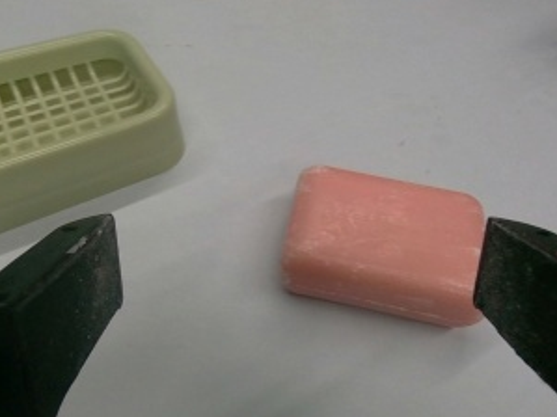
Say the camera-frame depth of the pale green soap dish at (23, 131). Looks like 7.3 inches.
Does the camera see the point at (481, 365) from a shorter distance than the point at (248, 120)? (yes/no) Yes.
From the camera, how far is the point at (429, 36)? It's roughly 11.8 inches from the lens.
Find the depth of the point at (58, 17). Approximately 10.8 inches.
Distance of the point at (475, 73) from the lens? It's 10.8 inches away.
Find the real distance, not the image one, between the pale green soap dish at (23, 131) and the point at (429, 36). Somewhere around 10.8 inches.
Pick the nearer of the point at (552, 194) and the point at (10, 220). That's the point at (10, 220).
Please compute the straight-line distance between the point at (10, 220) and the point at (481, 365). I'd say 7.8 inches.
